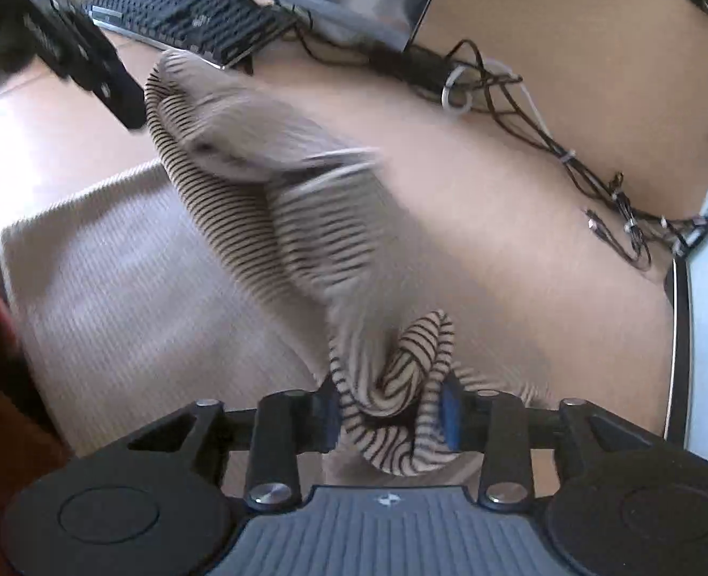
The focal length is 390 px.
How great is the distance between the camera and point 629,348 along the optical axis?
11.49 inches

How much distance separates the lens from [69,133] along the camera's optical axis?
291 mm

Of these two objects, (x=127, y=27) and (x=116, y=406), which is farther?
(x=127, y=27)

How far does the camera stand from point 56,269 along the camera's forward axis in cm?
19.5

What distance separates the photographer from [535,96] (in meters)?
0.45

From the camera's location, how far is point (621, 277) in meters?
0.35

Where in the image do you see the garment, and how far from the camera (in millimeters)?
(132,284), 197 millimeters

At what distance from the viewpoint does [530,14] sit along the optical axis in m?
0.39

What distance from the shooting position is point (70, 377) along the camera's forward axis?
0.548 feet

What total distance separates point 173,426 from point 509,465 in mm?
68

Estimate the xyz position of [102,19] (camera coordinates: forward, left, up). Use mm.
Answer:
(428, 403, 412)

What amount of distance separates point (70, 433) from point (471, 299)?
10.27 inches

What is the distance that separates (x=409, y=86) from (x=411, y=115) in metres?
0.08

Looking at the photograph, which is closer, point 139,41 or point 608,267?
point 608,267

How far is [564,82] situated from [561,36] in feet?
0.20

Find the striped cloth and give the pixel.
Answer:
[400,380]

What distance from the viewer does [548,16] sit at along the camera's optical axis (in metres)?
0.38

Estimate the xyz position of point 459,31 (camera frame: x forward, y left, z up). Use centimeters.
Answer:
(46.3, -14.0, 35.7)

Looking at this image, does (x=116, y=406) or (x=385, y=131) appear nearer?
(x=116, y=406)
